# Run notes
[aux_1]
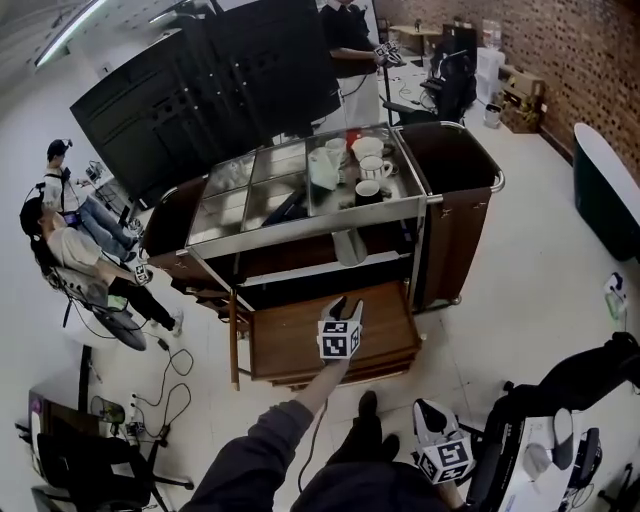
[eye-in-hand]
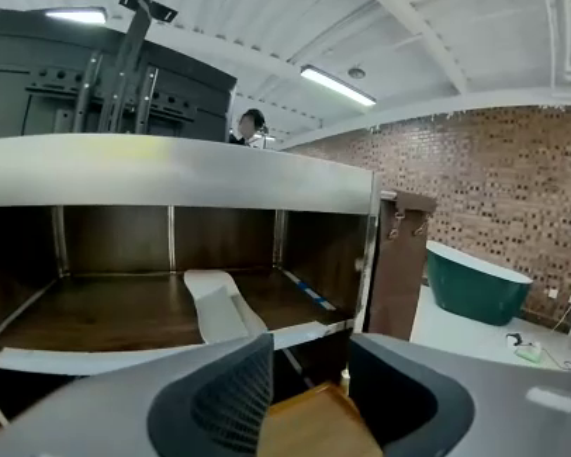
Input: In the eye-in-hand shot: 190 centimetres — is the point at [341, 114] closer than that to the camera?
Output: no
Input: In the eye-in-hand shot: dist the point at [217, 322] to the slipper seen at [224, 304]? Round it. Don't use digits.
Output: four centimetres
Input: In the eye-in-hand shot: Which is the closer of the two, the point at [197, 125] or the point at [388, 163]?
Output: the point at [197, 125]
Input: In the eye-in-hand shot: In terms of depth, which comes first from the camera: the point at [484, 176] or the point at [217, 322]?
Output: the point at [217, 322]
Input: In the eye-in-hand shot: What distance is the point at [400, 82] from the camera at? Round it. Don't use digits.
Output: two hundred fifty-nine centimetres
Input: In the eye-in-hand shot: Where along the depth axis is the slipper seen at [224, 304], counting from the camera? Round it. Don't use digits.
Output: thirty-nine centimetres
